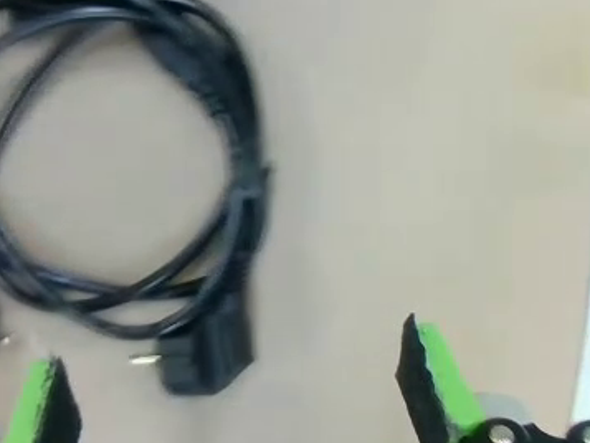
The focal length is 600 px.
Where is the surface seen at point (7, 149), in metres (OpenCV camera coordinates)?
(-0.137, -0.034, 0.263)

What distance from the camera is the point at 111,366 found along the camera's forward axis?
279mm

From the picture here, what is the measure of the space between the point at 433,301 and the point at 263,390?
91mm

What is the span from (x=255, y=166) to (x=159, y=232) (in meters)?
0.058

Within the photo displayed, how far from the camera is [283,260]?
0.886 feet

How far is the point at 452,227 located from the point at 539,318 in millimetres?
66

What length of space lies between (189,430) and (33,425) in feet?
0.613

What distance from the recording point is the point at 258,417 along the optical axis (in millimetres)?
283

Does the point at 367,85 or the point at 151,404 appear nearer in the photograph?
the point at 367,85

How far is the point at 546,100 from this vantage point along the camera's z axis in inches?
10.14

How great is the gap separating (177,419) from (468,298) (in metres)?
0.153

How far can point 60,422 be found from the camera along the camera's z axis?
121 mm

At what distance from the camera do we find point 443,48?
25.5cm

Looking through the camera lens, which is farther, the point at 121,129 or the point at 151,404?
the point at 151,404

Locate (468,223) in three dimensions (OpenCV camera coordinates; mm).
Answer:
(79, 1, 267)

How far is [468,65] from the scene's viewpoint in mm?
256

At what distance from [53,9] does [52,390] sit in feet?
0.597

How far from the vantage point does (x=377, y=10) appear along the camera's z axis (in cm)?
25.2

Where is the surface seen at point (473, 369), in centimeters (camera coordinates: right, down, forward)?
(8.8, 7.2, 27.8)

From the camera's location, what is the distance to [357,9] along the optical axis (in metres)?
0.252
